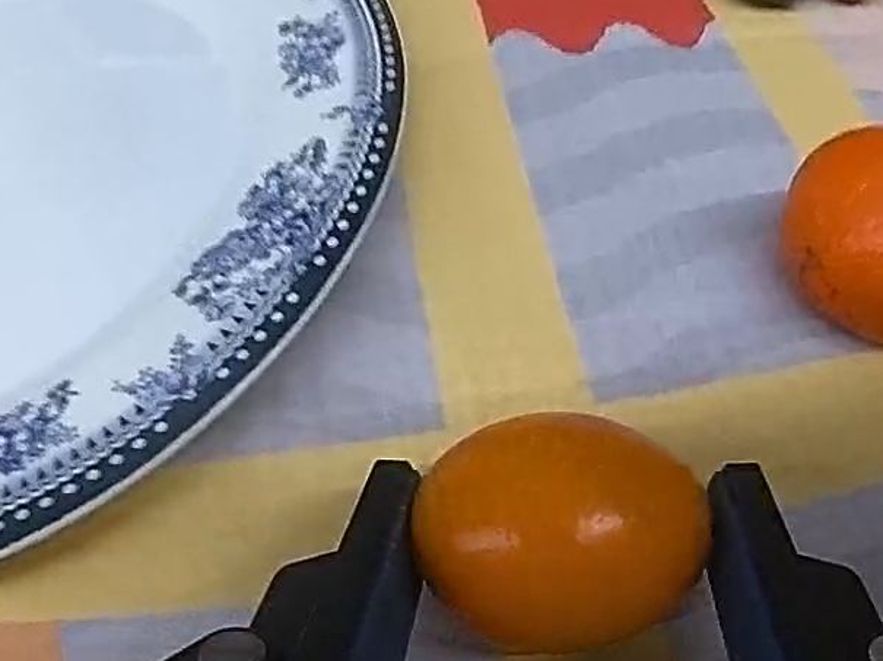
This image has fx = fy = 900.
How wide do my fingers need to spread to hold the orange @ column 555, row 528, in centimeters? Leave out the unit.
3.8
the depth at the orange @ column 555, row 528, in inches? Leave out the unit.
4.1
